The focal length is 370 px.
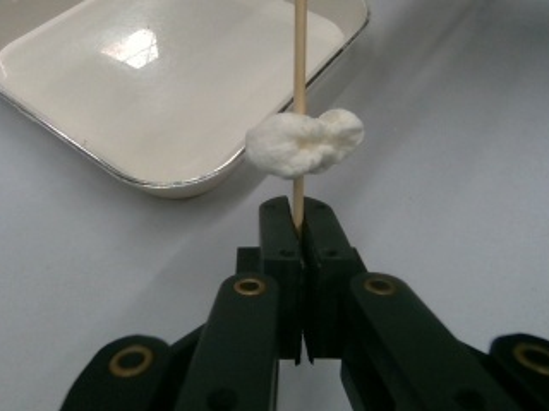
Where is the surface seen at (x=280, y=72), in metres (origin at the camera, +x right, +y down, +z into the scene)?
(0.003, -0.062, 0.175)

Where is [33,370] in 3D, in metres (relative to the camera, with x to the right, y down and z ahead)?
(-0.072, 0.049, 0.106)

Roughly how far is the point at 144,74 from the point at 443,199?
0.141m

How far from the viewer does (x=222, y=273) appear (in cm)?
12.5

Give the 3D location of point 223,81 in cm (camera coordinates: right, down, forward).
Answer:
(-2.4, -5.7, 17.0)

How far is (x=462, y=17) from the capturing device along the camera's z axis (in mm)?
209

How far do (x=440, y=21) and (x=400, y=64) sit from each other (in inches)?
1.80

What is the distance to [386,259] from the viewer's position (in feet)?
0.433

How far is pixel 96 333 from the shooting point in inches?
4.43

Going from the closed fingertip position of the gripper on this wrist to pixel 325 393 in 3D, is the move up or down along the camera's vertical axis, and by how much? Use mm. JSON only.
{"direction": "down", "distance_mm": 47}

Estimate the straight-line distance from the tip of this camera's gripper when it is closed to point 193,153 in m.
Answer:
0.058

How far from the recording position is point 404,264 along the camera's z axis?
131mm

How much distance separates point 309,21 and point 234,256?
0.137 metres

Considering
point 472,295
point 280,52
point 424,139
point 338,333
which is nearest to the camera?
point 338,333

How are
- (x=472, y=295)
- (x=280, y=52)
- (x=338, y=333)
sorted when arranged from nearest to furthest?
(x=338, y=333) < (x=472, y=295) < (x=280, y=52)

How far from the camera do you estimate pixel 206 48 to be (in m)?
0.181

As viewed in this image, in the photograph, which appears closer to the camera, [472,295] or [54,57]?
[472,295]

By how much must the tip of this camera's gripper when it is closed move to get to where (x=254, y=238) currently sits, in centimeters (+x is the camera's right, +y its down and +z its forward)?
(-1.0, 0.4, 1.9)

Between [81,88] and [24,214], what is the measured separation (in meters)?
0.066

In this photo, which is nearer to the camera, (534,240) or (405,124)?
(534,240)

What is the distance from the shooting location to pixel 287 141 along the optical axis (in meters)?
0.079

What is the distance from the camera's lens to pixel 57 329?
0.112m

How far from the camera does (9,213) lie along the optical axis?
0.132 meters

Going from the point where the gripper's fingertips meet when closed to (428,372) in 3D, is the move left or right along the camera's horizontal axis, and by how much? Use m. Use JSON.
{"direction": "right", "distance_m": 0.018}

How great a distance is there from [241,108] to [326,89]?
4.2 cm

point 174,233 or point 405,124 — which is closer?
point 174,233

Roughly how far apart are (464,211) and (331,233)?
0.276 feet
